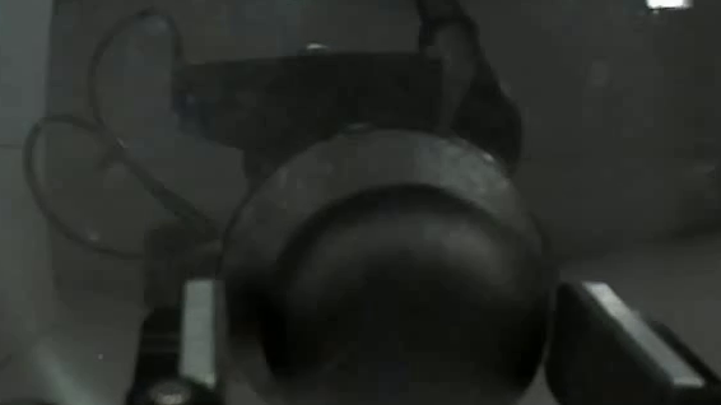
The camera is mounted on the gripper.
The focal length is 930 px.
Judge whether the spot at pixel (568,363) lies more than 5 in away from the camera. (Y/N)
Y

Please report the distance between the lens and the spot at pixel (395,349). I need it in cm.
Looks like 15.6 cm.

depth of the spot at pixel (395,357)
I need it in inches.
Close to 6.1 in.

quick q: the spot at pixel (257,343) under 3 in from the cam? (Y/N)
N

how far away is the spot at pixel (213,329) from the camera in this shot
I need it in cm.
The spot at pixel (213,329) sits about 14.1 cm away.

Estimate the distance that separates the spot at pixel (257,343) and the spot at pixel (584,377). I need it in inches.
Around 2.1 in.

